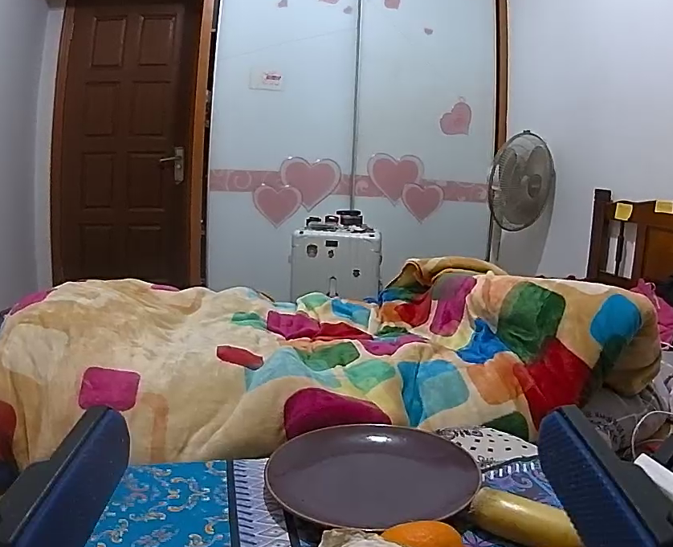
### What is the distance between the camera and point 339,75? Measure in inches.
Its depth is about 87 in.

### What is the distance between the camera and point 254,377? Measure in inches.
Its depth is about 29 in.

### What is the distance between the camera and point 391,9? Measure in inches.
Its depth is about 86 in.

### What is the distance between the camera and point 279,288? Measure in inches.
Its depth is about 91 in.

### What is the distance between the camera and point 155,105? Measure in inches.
Its depth is about 101 in.

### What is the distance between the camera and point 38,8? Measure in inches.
Its depth is about 84 in.

